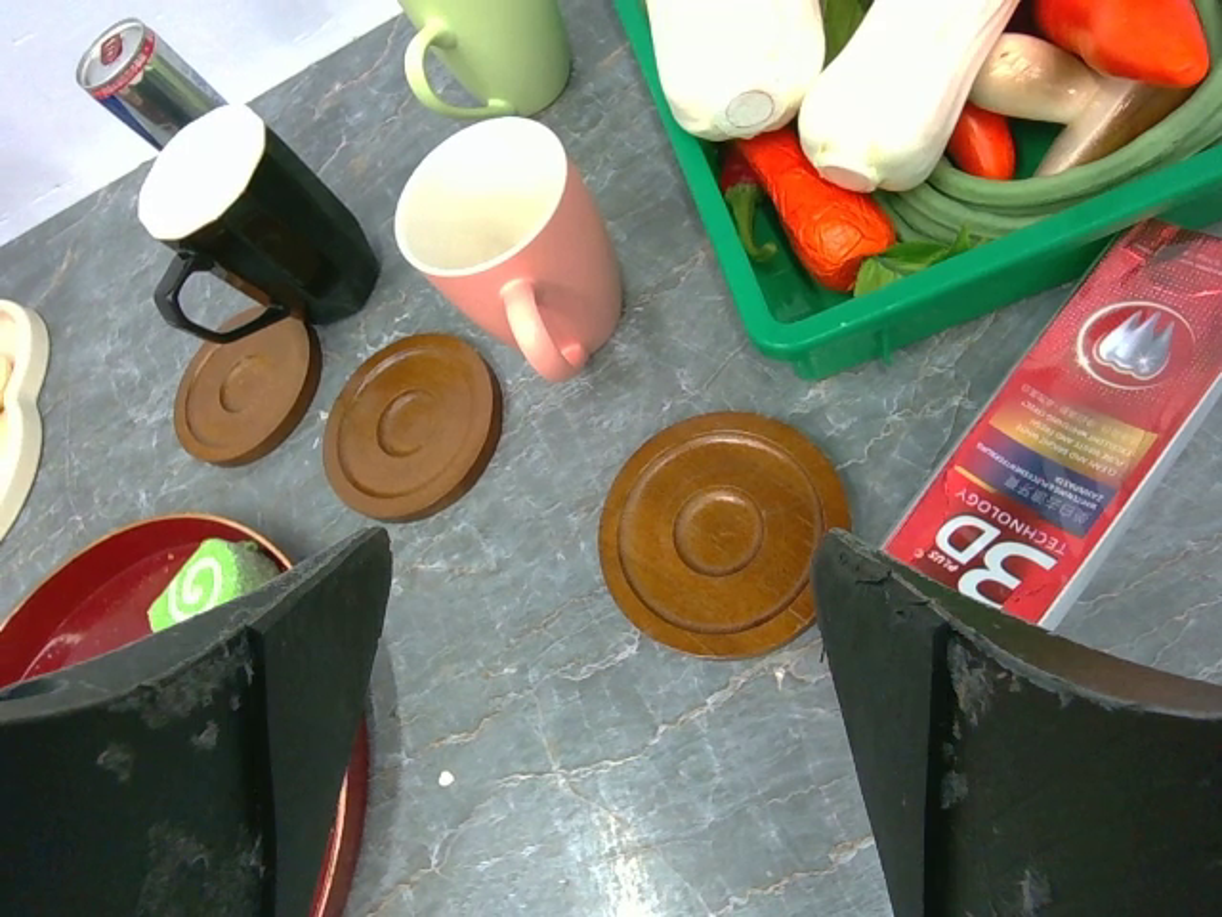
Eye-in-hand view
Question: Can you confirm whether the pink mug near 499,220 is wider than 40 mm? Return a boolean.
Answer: true

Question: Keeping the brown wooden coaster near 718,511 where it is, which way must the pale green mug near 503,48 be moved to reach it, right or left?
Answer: right

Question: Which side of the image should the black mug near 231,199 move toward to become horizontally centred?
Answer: right

